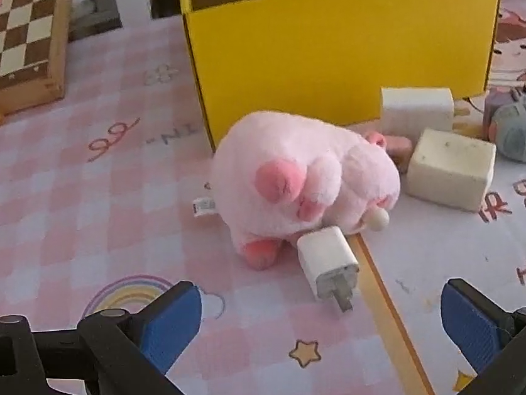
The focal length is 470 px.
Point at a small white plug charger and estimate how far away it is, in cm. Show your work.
Position in the image: (329, 263)
Endpoints: (312, 231), (351, 307)
Span in the image = √((351 − 312)² + (307 − 231)²) = 85 px
Real span ≈ 4.6 cm
Depth = focal length × real span ÷ span in the image = 470 × 4.6 ÷ 85 = 25.4 cm
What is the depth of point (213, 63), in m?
0.296
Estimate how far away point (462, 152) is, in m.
0.298
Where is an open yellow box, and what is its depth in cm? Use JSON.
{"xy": [340, 36], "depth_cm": 31.4}
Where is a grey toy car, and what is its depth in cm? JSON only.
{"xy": [516, 127], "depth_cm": 30.8}
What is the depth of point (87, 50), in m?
0.509
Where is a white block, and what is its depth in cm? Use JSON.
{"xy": [449, 168], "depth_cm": 28.8}
